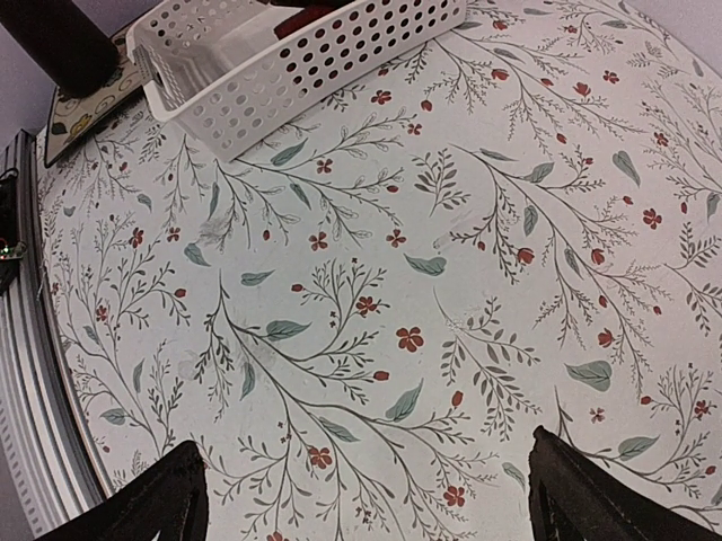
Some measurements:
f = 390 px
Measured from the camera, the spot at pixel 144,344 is 27.3 centimeters away.
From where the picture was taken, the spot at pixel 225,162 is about 31.1 centimeters away.
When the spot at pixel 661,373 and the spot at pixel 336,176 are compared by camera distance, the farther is the spot at pixel 336,176.
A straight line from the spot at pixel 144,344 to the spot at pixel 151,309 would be 2.9 centimeters long.
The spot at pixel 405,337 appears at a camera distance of 23.8 centimeters.
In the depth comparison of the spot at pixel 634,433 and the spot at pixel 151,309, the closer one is the spot at pixel 634,433.
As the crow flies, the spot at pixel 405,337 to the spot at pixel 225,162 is 21.2 centimeters.
